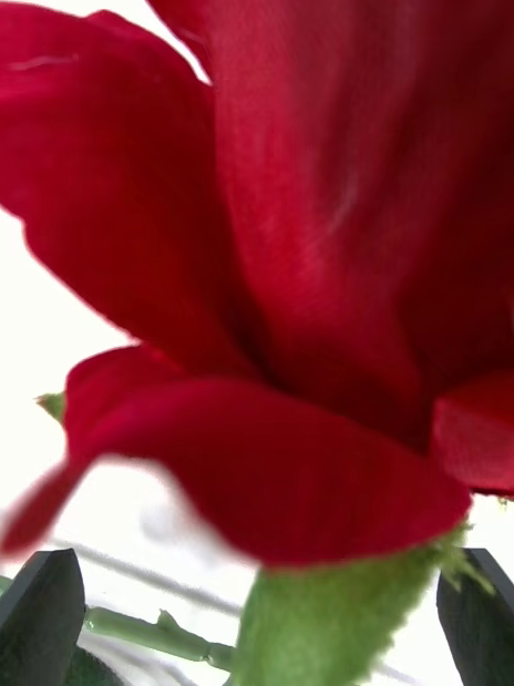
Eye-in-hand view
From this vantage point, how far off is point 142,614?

around 13.0 cm

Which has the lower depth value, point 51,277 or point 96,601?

point 51,277

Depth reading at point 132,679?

around 14.5 cm

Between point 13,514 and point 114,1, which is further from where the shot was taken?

point 13,514

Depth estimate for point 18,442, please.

around 10.8 cm

